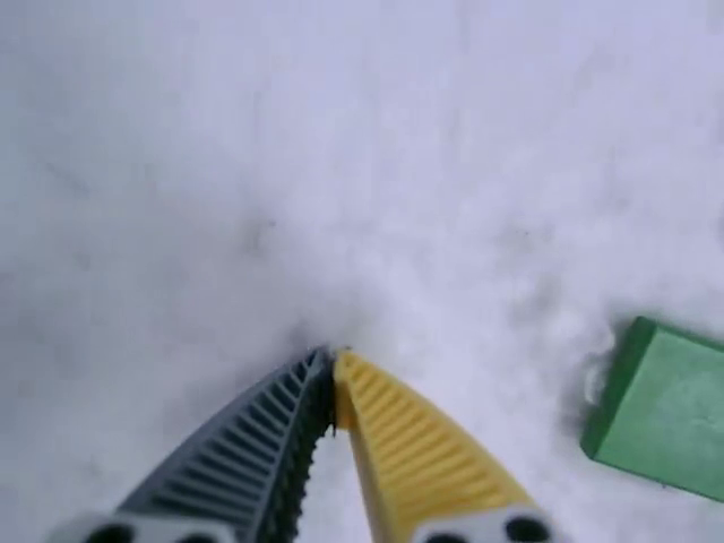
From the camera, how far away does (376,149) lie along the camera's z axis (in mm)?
115

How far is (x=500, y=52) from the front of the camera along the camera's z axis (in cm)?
11.1

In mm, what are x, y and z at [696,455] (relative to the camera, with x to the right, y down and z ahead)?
(76, 41, 116)

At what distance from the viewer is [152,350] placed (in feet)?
0.414

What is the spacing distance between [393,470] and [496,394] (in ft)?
0.154

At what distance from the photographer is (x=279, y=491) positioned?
8.4 cm

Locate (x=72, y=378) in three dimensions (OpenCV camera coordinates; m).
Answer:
(-0.072, 0.026, 0.128)

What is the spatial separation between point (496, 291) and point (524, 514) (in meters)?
0.055

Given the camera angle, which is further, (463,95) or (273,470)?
(463,95)

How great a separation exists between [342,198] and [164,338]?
0.056 meters

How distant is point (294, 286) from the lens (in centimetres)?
12.2

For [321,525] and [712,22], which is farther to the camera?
[321,525]

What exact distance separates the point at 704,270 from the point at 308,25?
10.5 cm

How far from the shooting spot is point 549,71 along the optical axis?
11.1 cm

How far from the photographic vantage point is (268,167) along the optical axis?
0.117 m

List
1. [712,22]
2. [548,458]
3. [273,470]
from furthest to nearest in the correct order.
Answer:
[548,458]
[712,22]
[273,470]

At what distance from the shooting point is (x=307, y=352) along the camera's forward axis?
0.407 feet

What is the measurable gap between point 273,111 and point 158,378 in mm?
71

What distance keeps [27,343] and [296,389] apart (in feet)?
0.236

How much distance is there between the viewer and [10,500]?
0.136 m

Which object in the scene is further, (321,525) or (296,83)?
(321,525)

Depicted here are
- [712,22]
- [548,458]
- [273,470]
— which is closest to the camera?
[273,470]

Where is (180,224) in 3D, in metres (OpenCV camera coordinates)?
(-0.042, -0.012, 0.120)
